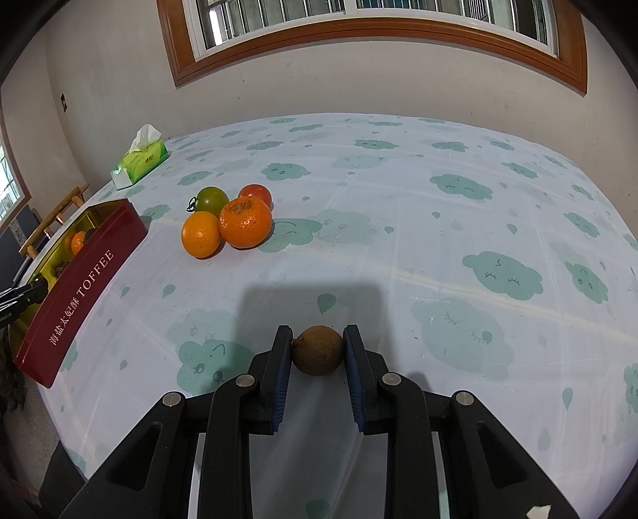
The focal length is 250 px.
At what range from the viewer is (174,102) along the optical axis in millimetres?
787

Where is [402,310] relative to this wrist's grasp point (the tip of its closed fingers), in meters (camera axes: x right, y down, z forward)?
(0.048, -0.014, 0.006)

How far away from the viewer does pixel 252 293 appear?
159 millimetres

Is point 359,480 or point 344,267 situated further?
point 344,267

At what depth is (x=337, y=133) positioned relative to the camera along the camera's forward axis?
373mm

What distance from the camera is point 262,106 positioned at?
71.8cm

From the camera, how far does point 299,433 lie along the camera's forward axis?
0.10m

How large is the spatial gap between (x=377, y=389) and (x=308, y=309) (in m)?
0.08

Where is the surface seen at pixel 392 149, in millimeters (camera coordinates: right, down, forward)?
(104, -168, 298)

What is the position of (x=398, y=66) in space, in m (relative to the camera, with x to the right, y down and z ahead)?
(0.229, -0.575, 0.483)

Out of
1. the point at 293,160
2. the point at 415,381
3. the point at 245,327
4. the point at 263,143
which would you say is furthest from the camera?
the point at 263,143

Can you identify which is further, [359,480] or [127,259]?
[127,259]

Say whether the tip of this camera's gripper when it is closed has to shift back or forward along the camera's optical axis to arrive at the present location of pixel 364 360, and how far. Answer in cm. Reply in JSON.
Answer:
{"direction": "back", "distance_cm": 3.9}

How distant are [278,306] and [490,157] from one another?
1.199 ft

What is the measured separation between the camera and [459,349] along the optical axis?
4.43 inches

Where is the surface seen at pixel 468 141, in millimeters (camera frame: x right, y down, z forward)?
(258, -222, 320)

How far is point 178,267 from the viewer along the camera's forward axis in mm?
189

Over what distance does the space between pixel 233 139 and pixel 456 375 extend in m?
0.55

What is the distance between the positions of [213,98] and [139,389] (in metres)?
1.03

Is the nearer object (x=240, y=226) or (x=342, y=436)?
(x=342, y=436)

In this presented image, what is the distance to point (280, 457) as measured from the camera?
0.09m

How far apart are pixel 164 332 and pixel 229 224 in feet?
0.30

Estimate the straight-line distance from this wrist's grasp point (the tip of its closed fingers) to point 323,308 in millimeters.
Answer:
21

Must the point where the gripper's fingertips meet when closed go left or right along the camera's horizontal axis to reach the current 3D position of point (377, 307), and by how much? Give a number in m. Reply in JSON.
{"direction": "right", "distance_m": 0.034}

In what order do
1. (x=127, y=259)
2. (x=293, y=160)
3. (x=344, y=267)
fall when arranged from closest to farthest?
1. (x=344, y=267)
2. (x=127, y=259)
3. (x=293, y=160)

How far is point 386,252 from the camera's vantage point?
0.17 metres

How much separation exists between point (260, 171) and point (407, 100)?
0.56 metres
